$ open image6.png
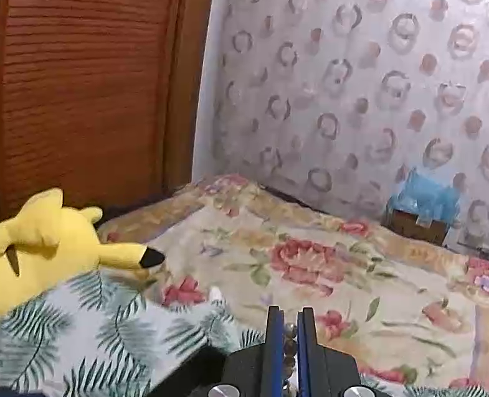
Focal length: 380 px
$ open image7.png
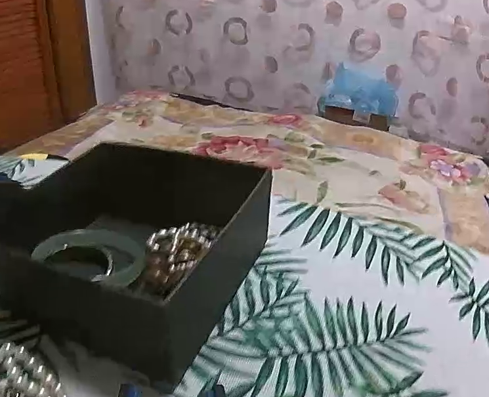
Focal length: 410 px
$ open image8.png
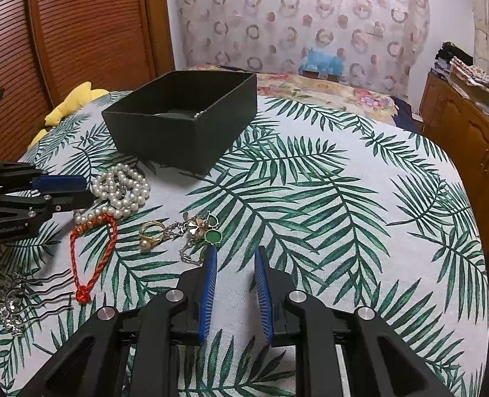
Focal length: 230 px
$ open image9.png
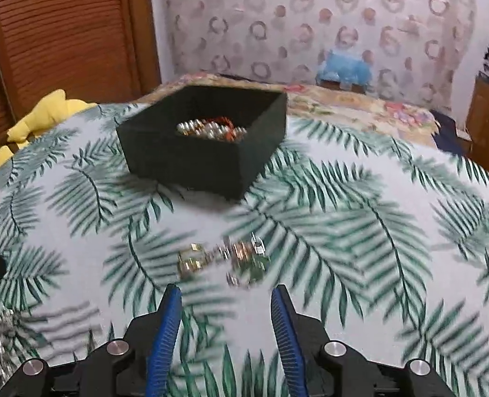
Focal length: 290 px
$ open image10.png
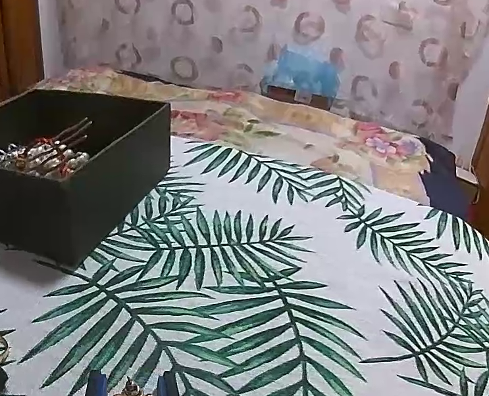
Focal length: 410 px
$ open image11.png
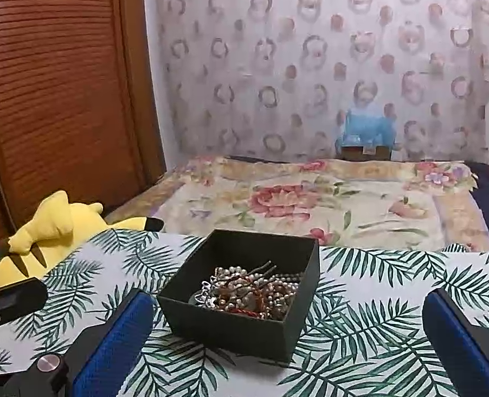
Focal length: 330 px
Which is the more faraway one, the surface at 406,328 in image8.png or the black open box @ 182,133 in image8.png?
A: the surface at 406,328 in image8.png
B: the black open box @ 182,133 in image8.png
B
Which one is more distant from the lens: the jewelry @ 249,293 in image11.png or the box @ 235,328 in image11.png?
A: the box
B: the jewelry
B
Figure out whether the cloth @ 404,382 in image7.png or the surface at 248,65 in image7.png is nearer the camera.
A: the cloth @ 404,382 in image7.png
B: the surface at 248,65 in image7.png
A
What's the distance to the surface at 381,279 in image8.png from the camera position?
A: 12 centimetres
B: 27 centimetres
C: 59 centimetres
A
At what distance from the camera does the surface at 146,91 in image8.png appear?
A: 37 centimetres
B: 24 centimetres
B
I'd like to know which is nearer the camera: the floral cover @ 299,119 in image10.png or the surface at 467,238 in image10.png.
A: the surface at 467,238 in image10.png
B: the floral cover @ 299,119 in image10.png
A
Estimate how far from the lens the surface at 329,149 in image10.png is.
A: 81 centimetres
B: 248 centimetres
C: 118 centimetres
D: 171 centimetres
C
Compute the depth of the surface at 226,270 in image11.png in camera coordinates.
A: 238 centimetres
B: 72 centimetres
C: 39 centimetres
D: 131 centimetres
C
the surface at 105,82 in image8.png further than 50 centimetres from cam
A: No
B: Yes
B
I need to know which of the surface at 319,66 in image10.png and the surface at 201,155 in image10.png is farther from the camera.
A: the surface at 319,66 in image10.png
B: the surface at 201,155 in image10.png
A
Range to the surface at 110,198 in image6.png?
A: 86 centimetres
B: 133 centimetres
B
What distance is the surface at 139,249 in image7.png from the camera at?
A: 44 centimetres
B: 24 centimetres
B
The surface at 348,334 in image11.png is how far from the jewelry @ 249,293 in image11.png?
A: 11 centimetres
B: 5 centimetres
A
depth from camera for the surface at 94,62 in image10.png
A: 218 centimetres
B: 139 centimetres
A
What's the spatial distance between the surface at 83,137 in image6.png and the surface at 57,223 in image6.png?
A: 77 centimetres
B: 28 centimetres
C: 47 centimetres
C
